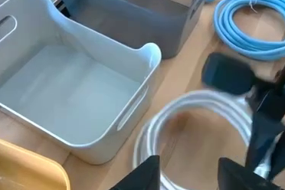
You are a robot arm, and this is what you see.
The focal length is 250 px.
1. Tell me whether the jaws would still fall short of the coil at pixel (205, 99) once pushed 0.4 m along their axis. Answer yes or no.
No
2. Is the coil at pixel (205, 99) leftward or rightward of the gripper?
Right
